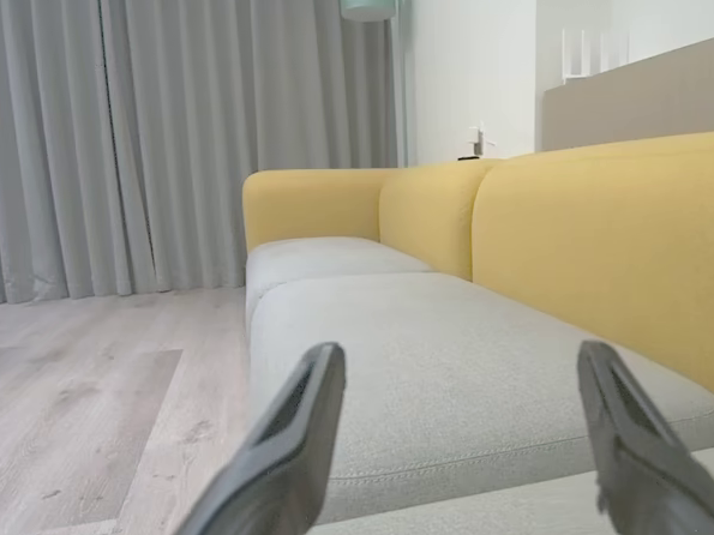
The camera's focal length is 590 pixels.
The z-distance from the camera to point x=256, y=142 is three hundred sixty-eight centimetres.
The estimated depth of point x=412, y=78 from the camera is three hundred thirty-one centimetres.
Out of point x=45, y=179 and point x=363, y=394, closest to the camera is point x=363, y=394.
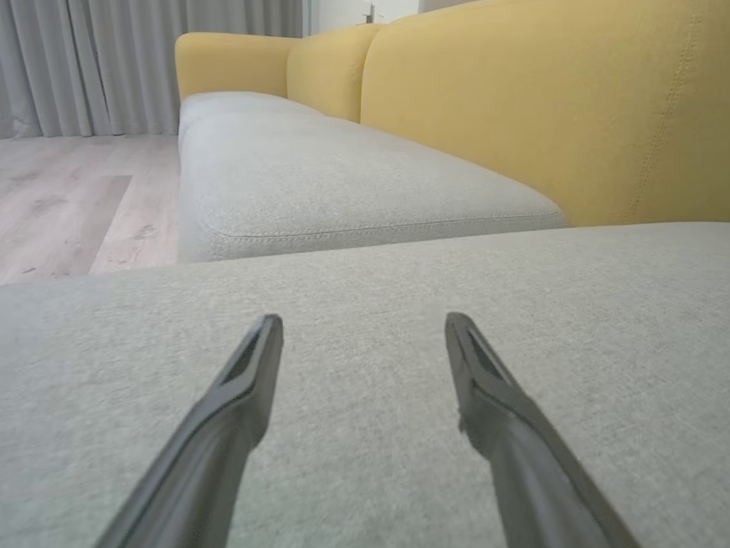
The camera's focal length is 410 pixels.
The z-distance from the camera to point x=449, y=59 is ninety-eight centimetres.
The estimated depth of point x=408, y=209 from the camera is fifty-three centimetres.
Out of point x=2, y=273 and point x=89, y=512, closest to the camera is point x=89, y=512.
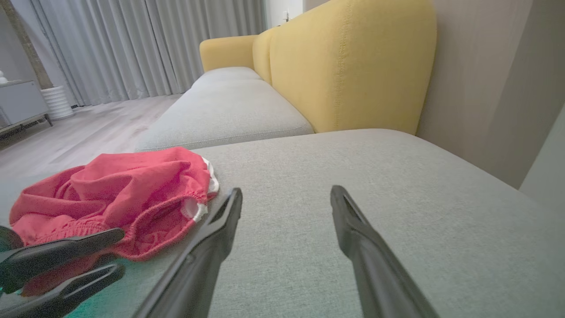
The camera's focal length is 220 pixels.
The z-distance from the camera to the garment at x=119, y=194 is twenty-one centimetres.
The estimated depth of point x=478, y=84 from the camera is fifty-one centimetres.
Out of point x=123, y=182 and point x=111, y=21, closest to the camera is point x=123, y=182.
